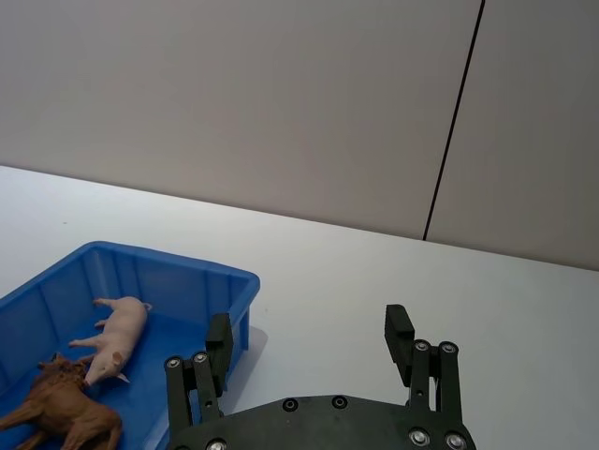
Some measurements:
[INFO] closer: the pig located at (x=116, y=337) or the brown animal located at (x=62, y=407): brown animal
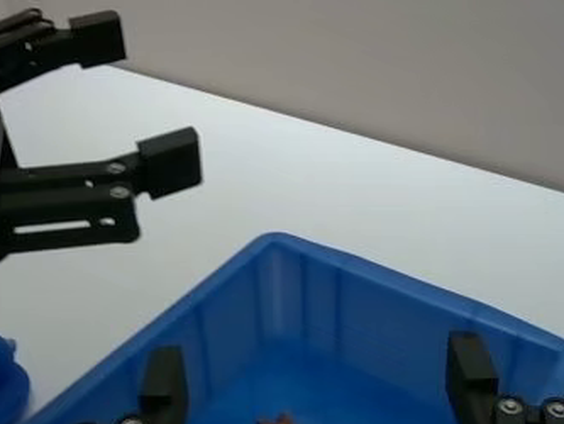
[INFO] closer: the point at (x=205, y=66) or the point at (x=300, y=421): point at (x=300, y=421)
